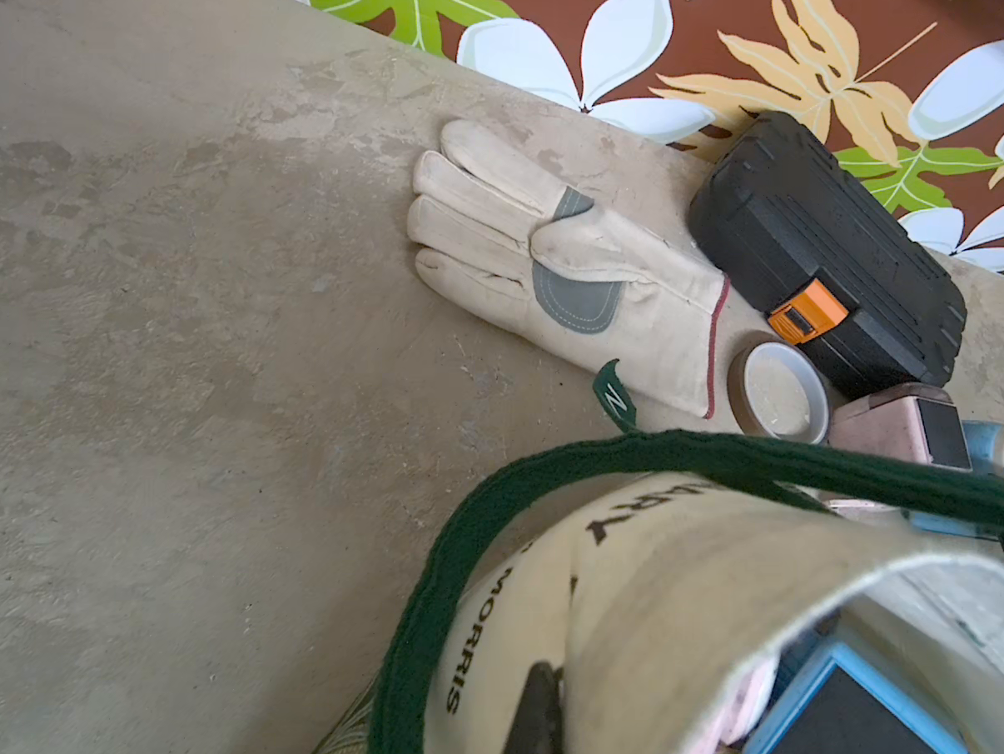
Question: Compute the real length of the pale work glove at (532, 256). Answer in centimeters.
Answer: About 24.5 cm.

Question: Range to the pale work glove at (532, 256)? Answer in centimeters.
Answer: About 38.3 cm.

